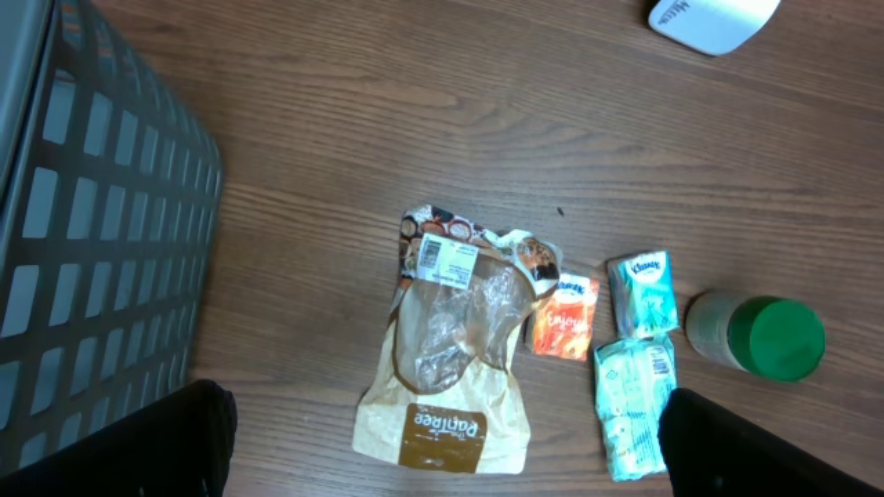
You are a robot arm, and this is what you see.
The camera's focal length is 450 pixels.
I need the width of the white printed label at <446, 257>. In m, please. Tell me briefly.
Answer:
0.048 meters or so.
Would you mind estimating how wide the green lid at <778, 332> is? In m, please. Tell me briefly.
Answer:
Approximately 0.071 meters.
